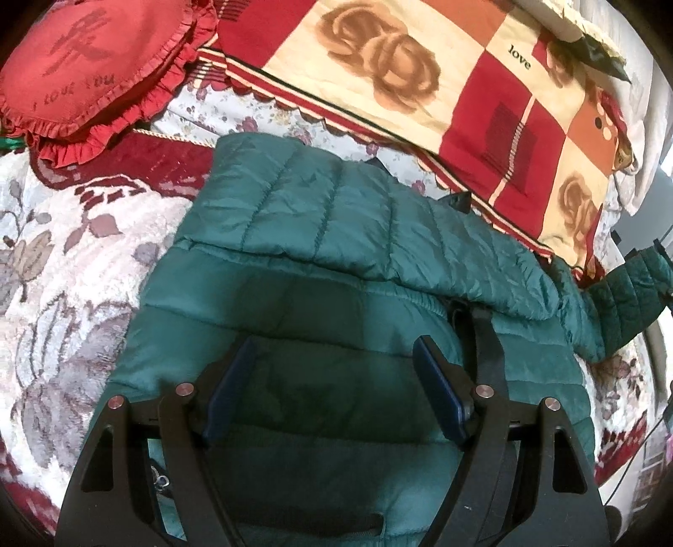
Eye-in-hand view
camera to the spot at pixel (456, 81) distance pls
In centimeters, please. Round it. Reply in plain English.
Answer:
Relative to the camera, the spot at pixel (456, 81) sits at a depth of 28 cm.
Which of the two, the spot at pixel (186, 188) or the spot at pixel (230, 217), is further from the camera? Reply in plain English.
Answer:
Ranking the spot at pixel (186, 188) and the spot at pixel (230, 217) by depth, the farther comes out as the spot at pixel (186, 188).
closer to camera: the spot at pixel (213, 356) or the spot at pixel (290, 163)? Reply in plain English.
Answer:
Of the spot at pixel (290, 163) and the spot at pixel (213, 356), the one nearer the lens is the spot at pixel (213, 356).
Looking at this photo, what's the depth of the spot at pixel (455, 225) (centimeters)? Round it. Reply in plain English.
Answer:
Measured from the camera, the spot at pixel (455, 225) is 23 cm away.
